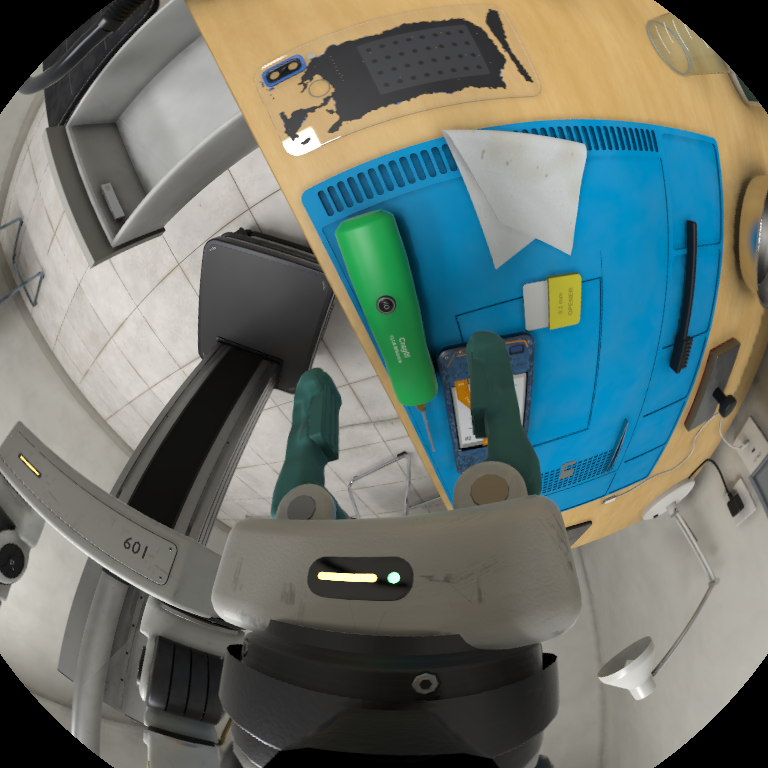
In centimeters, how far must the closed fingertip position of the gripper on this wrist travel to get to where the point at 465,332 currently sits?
8.8

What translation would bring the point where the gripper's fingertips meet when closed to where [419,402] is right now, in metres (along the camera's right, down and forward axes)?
(0.017, 0.018, 0.066)

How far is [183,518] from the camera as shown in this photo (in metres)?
0.403

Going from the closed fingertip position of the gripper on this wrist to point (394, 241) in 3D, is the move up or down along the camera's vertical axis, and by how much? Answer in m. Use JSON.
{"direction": "up", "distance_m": 0.064}

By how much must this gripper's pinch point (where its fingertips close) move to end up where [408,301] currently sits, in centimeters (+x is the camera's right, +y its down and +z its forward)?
(0.6, -3.8, 2.3)

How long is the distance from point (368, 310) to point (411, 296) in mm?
24

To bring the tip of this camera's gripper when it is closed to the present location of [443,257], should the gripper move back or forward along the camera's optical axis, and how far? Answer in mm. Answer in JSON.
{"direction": "forward", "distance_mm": 33}

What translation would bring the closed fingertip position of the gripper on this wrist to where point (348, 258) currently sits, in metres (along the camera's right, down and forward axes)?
(-0.025, -0.057, 0.009)

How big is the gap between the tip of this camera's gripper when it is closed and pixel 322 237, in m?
0.096

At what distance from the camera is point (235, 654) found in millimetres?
36

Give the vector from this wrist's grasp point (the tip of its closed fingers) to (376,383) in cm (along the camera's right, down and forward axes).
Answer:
(-3.8, 0.4, 106.5)

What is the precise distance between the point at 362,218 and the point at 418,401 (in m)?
0.119

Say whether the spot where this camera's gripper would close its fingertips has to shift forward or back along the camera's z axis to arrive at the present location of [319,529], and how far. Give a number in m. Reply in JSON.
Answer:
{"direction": "back", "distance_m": 0.073}

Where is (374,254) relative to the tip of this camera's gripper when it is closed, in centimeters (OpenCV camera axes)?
(-1.1, -5.7, 0.4)

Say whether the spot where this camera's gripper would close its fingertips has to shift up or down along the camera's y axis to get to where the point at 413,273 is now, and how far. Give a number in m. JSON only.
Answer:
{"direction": "up", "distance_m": 0.062}

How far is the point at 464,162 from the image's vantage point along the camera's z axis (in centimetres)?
11.7

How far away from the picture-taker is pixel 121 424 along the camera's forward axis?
62.36 inches

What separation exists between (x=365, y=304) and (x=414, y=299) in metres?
0.027

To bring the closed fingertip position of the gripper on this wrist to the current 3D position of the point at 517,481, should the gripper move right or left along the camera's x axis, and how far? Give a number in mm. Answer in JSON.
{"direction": "right", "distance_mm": 25}

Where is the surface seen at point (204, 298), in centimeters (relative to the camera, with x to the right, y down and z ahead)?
(-53.4, -25.4, 69.9)
